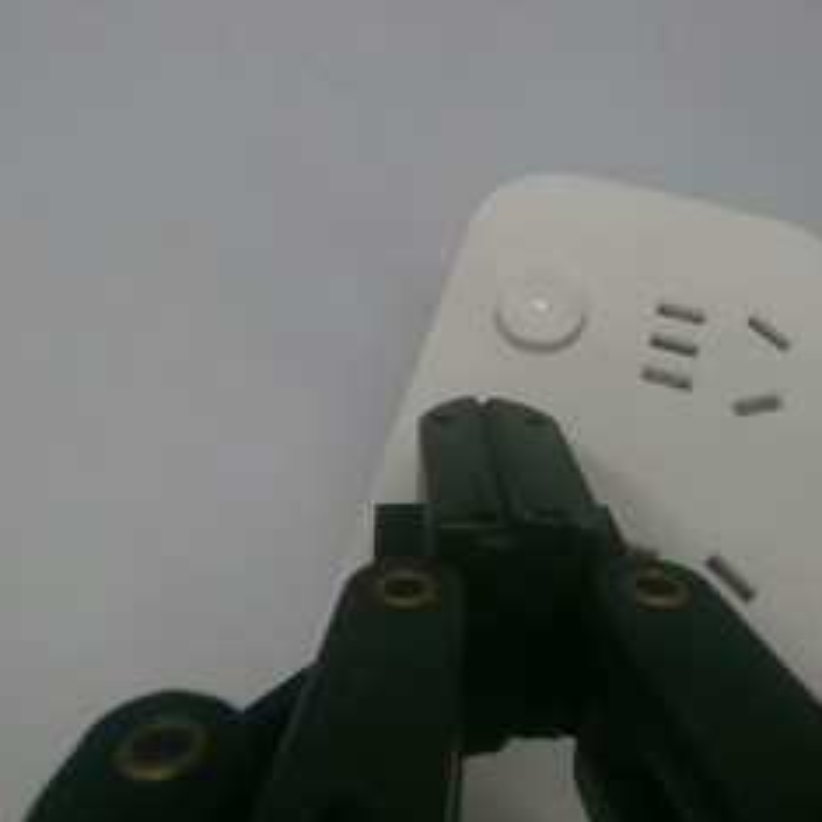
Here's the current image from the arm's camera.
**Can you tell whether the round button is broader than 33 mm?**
No.

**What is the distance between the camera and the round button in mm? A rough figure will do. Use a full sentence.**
The distance from the camera to the round button is 124 mm.

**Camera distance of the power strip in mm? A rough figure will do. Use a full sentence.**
The estimated depth of the power strip from the camera is 124 mm.

